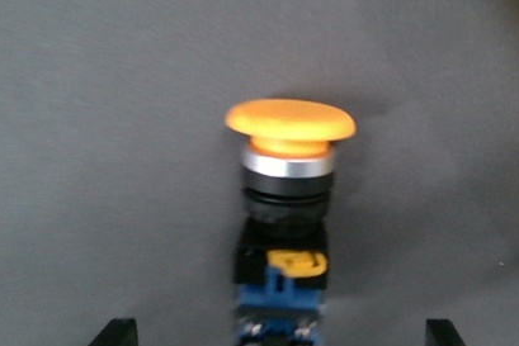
1. Please tell me how long the orange-yellow-capped button at pixel (x=284, y=127) is.
roughly 39 mm
